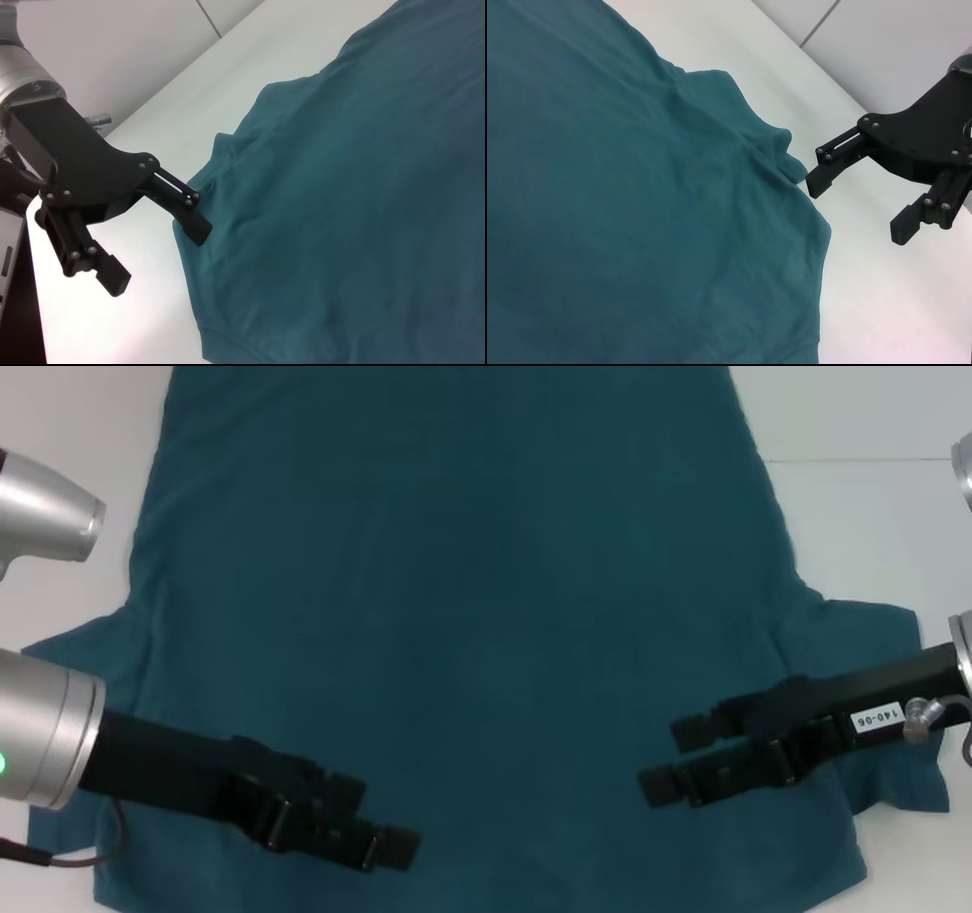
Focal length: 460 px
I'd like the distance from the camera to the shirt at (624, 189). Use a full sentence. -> Seen from the camera, the shirt at (624, 189) lies at a depth of 0.347 meters.
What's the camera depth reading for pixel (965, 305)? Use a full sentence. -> Relative to the camera, pixel (965, 305) sits at a depth of 0.529 meters.
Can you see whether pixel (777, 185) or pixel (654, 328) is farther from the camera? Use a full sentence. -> In terms of distance to the camera, between pixel (777, 185) and pixel (654, 328) the larger belongs to pixel (777, 185).
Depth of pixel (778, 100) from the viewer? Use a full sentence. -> The scene depth at pixel (778, 100) is 0.592 meters.
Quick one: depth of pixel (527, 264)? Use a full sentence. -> From the lens, pixel (527, 264) is about 0.269 meters away.
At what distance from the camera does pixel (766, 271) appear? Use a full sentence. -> The estimated depth of pixel (766, 271) from the camera is 0.377 meters.
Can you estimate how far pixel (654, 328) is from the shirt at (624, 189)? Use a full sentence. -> The segment joining the shirt at (624, 189) and pixel (654, 328) has a length of 0.108 meters.
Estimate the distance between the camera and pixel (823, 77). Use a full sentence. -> Pixel (823, 77) has a depth from the camera of 0.737 meters.
